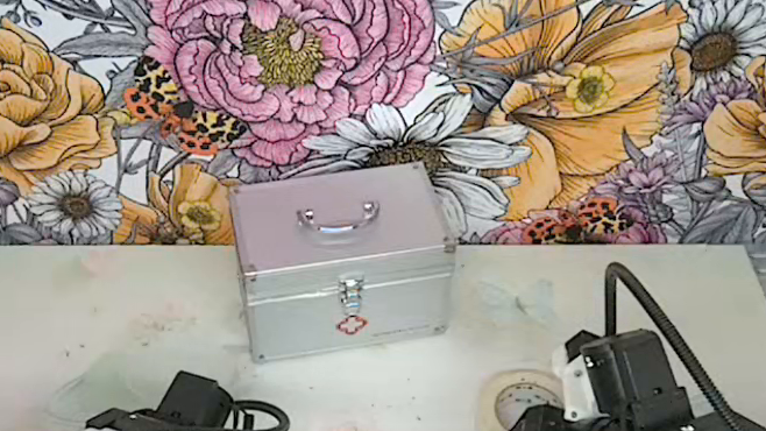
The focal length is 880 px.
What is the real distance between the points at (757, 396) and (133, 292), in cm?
81.6
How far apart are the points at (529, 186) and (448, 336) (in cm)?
23.4
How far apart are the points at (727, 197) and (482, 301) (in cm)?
37.3
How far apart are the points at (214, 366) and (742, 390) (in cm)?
65.1
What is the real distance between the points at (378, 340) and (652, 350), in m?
0.465
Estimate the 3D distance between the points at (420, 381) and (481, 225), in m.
0.275
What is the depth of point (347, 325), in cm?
108.7
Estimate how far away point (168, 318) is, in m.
1.149
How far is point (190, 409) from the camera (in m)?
0.767
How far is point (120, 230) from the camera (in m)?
1.239
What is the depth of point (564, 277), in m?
1.221
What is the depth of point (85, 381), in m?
1.091
